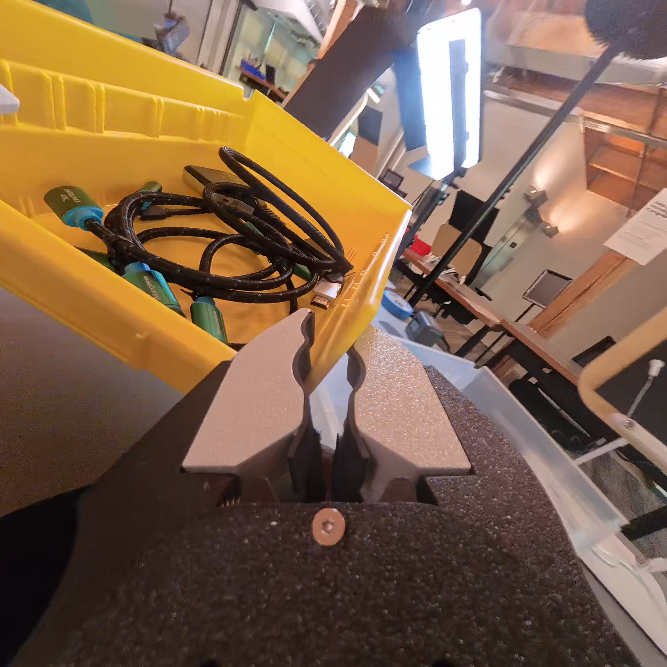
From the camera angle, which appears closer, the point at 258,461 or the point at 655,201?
the point at 258,461

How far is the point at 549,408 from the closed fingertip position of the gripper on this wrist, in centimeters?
201.0

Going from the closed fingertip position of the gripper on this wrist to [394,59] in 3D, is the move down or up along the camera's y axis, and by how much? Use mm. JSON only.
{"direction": "up", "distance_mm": 696}

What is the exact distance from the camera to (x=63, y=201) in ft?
0.56

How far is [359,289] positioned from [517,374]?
3.57 m

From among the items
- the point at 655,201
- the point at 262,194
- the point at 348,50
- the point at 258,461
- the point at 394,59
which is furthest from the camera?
the point at 655,201

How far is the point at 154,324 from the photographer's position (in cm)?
10.7

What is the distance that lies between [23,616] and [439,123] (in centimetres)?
95.5

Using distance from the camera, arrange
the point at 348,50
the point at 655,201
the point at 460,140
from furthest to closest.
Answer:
the point at 655,201 > the point at 348,50 > the point at 460,140

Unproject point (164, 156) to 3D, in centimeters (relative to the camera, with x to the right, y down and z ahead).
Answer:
(-14.4, -15.1, 23.8)

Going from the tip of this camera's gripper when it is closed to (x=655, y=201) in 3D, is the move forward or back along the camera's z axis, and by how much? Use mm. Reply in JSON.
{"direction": "forward", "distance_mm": 1741}

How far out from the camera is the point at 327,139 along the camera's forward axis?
2.651ft

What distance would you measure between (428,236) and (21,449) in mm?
5151

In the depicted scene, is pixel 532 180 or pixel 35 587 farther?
pixel 532 180

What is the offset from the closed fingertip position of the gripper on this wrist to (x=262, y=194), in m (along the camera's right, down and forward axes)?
(-0.056, -0.105, 0.083)

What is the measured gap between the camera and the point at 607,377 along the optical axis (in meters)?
0.39

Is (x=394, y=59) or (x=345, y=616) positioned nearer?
(x=345, y=616)

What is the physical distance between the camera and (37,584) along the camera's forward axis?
11.7 cm

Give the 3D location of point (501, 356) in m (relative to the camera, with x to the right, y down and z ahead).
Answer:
(1.109, 0.154, 1.843)

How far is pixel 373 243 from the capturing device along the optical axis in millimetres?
342

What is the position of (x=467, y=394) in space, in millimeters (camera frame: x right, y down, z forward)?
(207, 95, 434)

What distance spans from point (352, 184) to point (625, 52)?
1730mm

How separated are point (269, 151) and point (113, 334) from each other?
294 millimetres

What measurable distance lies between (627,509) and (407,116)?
3596 mm

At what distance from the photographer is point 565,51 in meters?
2.46

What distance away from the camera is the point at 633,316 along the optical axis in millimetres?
4896

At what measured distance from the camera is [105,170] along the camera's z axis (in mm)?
200
